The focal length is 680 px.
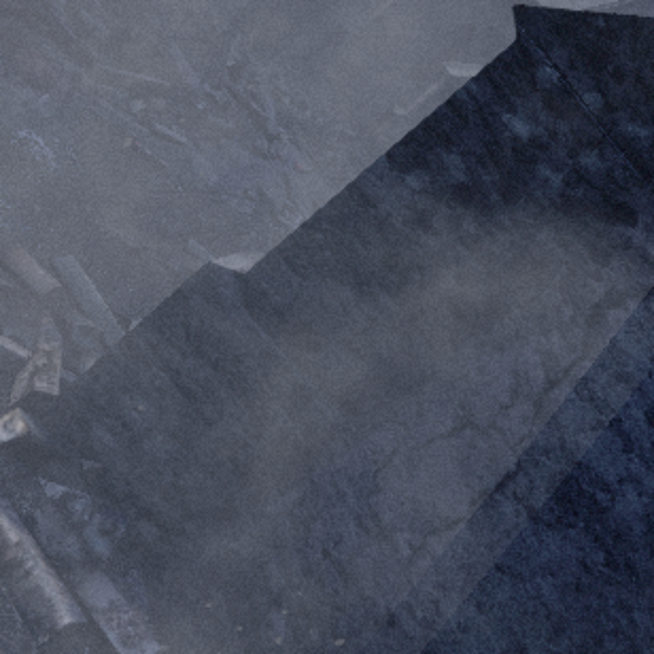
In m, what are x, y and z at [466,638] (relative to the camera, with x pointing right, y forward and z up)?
(0.77, 3.78, -1.65)

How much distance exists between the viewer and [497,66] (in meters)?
3.81

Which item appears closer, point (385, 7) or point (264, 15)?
point (264, 15)

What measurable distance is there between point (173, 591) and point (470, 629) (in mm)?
2274

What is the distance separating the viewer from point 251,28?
57.3 feet

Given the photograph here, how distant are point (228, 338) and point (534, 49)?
2.69m

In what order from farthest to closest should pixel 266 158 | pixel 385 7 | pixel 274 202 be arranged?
pixel 385 7
pixel 266 158
pixel 274 202

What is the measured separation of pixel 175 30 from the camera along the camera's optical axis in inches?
534

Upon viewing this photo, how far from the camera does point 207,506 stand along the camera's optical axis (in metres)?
5.10

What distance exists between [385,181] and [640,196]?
5.13 feet

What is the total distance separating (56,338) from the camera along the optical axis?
238 inches

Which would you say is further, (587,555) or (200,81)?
(200,81)

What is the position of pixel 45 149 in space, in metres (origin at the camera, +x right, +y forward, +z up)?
(-3.12, 8.31, 2.07)

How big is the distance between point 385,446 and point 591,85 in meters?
2.57

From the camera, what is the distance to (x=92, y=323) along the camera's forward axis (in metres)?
6.07

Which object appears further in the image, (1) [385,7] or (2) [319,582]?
(1) [385,7]

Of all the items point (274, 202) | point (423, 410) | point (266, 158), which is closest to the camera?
point (423, 410)

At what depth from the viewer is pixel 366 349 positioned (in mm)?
4522

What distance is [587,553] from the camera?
137 inches

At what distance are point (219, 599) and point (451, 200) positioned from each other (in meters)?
3.02

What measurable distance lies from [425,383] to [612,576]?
1555 mm

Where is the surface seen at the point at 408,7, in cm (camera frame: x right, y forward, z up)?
(259, 2072, 1029)

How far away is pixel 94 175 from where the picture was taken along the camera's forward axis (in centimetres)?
823
